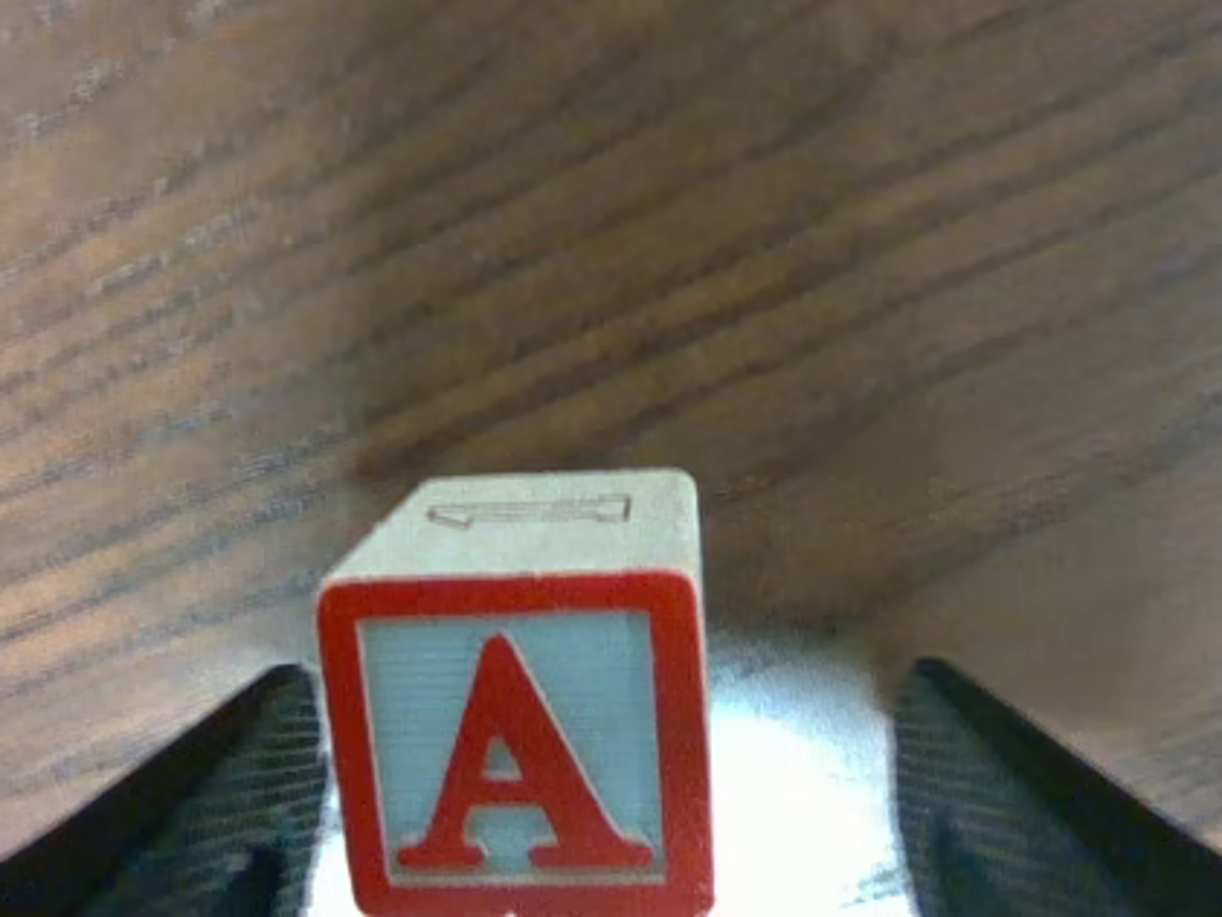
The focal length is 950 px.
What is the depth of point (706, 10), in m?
0.09
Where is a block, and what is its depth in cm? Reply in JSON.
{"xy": [509, 602], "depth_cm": 7.1}
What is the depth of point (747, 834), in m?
0.10
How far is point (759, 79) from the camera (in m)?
0.09
